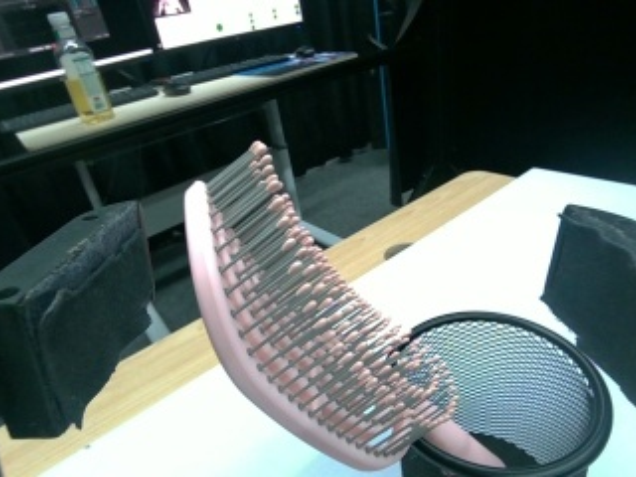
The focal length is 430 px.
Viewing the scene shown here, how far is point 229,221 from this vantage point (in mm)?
109

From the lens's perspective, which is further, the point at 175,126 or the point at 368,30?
the point at 368,30

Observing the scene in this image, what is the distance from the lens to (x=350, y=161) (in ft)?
8.231

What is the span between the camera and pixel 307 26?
211.0 centimetres

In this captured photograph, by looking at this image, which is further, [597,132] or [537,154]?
[537,154]

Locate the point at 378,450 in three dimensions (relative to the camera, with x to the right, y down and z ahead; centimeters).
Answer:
(1.9, 6.7, 13.5)

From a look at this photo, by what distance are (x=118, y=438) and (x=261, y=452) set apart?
0.370 ft

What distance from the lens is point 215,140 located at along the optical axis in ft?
5.813

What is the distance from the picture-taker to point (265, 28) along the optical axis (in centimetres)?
160.1

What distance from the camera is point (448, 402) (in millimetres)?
155

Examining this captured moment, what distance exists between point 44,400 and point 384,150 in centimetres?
261.3

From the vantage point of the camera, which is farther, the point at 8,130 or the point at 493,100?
the point at 493,100

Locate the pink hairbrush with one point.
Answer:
(295,318)

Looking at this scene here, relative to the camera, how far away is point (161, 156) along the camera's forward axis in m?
1.671

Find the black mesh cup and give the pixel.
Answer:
(533, 396)

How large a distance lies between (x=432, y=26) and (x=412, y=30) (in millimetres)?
60

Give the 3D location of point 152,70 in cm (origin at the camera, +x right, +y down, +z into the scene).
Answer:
(-58.0, -58.6, 150.0)

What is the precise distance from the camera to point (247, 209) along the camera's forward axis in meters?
0.110

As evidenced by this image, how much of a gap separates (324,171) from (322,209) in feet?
1.651
